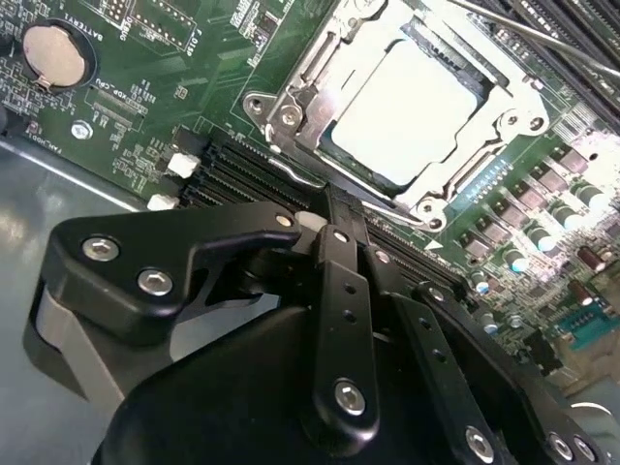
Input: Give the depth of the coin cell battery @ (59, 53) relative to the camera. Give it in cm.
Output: 13.1
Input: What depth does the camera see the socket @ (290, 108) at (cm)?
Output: 14.2
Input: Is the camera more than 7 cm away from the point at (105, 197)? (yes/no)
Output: yes
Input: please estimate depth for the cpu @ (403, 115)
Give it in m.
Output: 0.142
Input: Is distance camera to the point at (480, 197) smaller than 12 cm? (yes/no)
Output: no
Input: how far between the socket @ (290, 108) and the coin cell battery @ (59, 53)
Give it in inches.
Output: 3.2
